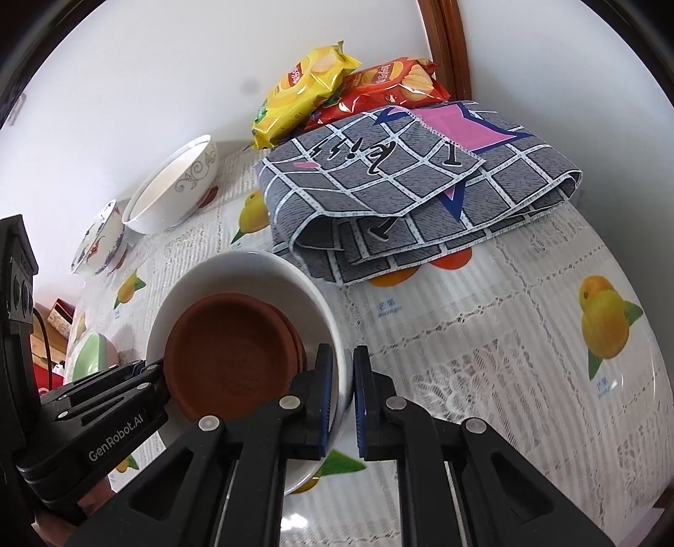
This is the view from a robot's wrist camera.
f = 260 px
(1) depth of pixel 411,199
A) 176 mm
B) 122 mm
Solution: A)
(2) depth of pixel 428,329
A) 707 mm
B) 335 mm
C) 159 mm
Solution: C)
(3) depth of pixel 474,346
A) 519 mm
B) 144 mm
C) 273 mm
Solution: B)
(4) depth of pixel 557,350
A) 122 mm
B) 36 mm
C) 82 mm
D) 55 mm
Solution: A)
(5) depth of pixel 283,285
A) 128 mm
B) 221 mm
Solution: A)
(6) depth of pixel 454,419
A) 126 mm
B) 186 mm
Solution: A)
